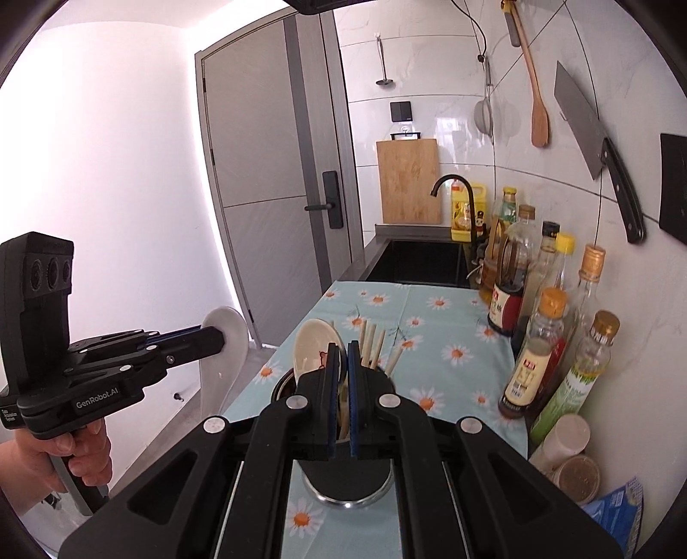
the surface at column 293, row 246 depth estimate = 140.8 cm
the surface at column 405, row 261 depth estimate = 109.9 cm
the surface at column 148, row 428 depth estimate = 108.1 cm
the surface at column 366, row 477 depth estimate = 20.5 cm
